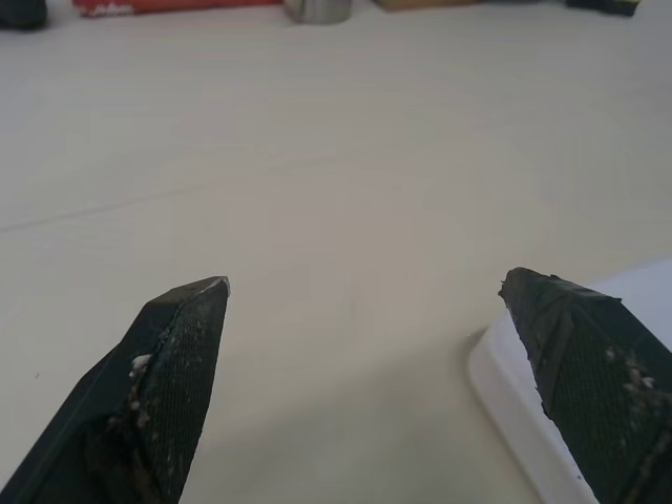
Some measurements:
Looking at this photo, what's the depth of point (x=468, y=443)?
~14.0 centimeters.
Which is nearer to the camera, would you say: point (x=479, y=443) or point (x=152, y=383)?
Point (x=152, y=383).
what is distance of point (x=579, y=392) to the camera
~7.3 centimeters.
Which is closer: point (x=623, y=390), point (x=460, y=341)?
Point (x=623, y=390).
